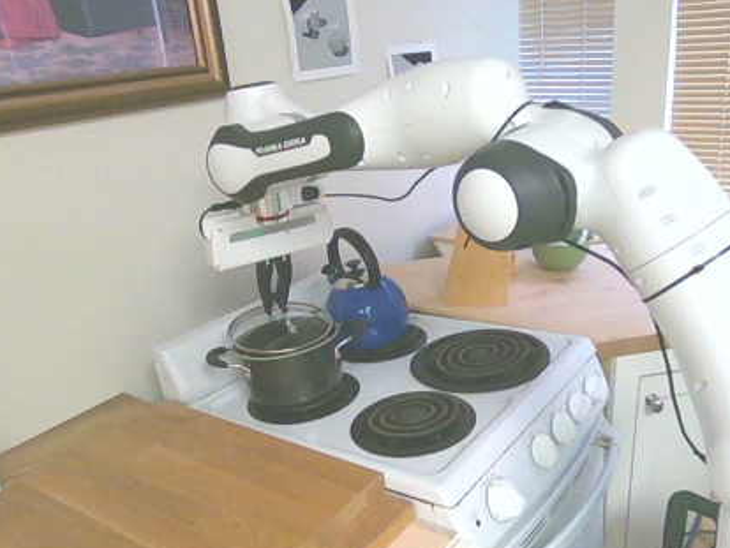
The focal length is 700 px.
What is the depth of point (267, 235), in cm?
105.4
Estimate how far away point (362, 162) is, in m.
0.780
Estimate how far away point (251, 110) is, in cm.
94.5
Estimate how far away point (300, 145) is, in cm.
79.2
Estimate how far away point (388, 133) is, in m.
0.754
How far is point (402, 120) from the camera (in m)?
0.739
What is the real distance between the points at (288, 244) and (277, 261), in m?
0.033
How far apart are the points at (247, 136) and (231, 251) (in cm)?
23.6
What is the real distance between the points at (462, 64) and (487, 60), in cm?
2.6
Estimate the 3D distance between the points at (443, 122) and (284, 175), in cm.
21.5
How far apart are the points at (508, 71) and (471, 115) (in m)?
0.055
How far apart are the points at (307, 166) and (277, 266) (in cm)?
31.9
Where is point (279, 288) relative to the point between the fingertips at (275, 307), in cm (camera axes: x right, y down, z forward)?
1.0, -3.0, -2.4
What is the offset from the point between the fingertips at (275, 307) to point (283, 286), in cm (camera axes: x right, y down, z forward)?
1.5, -3.3, -2.2
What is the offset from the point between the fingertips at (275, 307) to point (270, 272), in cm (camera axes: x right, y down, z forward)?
0.0, -5.3, -4.4
